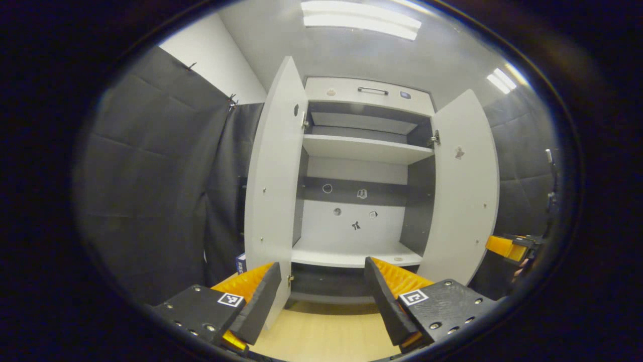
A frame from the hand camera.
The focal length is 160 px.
Query: what is distance between the white shoe cabinet near 369,92 and point 271,94
Answer in cm.
Result: 46.6
Query: What's the distance from my viewpoint to point 223,246? Answer in cm.
Result: 78.5
Query: Which object has the greater depth, point 271,94 or the white shoe cabinet near 369,92?
Result: white shoe cabinet near 369,92
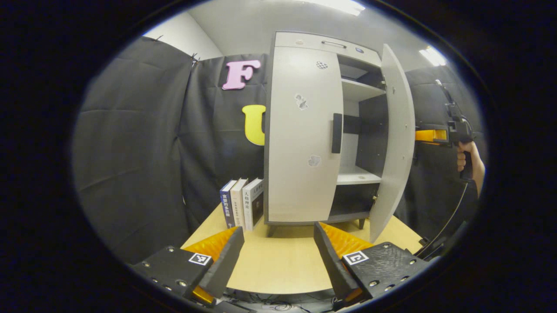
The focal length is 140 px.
Query: what is distance between point 182,158 and the pale grey double-door shoe cabinet near 300,130
Answer in cm.
Result: 75.4
Query: What's the distance from my viewpoint to point 223,254? Answer in cm.
Result: 8.2
Query: Which object has the greater depth, point 320,234 or point 327,138?
Result: point 327,138
